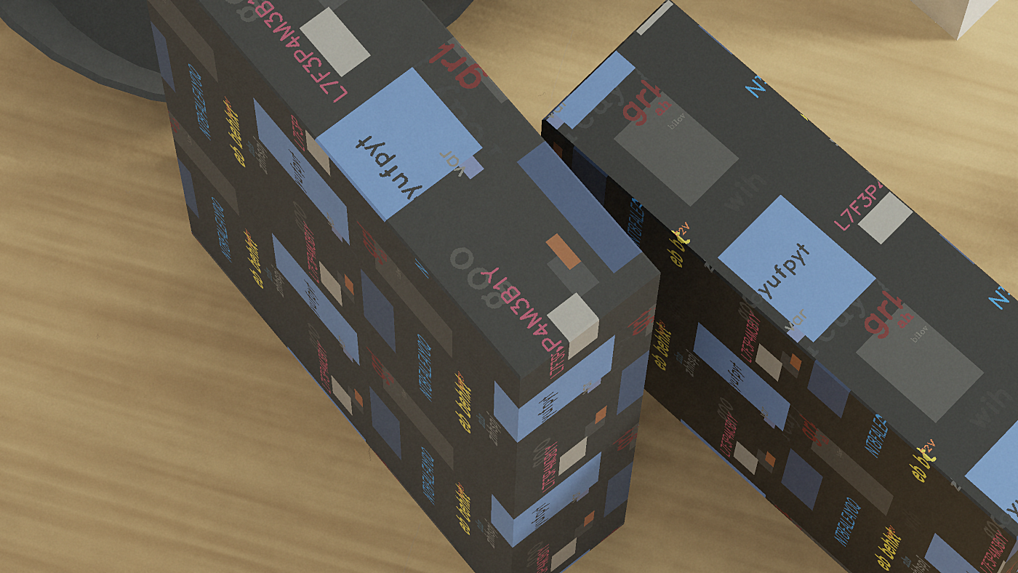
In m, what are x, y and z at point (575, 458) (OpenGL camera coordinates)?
(0.022, -0.058, -1.251)

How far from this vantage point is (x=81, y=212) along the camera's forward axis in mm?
1430

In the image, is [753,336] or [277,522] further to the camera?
[277,522]

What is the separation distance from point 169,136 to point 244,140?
212mm

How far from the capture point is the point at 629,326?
1158mm

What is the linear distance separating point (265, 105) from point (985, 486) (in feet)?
0.877

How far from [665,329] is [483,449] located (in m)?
0.127

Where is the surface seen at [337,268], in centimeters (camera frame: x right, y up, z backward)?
(-5.7, 0.6, -123.9)

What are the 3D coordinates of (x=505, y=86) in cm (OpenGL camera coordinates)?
(-0.1, 7.8, -145.0)

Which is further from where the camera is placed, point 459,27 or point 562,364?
point 459,27

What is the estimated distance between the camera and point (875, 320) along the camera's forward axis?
1238 mm

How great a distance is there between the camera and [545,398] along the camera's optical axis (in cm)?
115.8

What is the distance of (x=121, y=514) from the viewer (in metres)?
1.389

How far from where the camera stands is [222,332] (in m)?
1.414

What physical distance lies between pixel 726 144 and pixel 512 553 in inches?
6.44

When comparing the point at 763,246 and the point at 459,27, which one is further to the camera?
the point at 459,27

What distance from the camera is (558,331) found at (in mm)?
1124

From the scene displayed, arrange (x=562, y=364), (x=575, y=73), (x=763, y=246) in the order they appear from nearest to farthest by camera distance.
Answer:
(x=562, y=364)
(x=763, y=246)
(x=575, y=73)

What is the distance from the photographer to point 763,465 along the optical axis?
136.5cm

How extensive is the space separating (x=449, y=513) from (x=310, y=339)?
3.20 inches

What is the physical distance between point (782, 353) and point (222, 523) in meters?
0.250

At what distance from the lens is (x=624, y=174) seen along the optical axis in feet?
4.117

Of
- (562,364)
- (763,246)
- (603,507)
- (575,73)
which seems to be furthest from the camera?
(575,73)
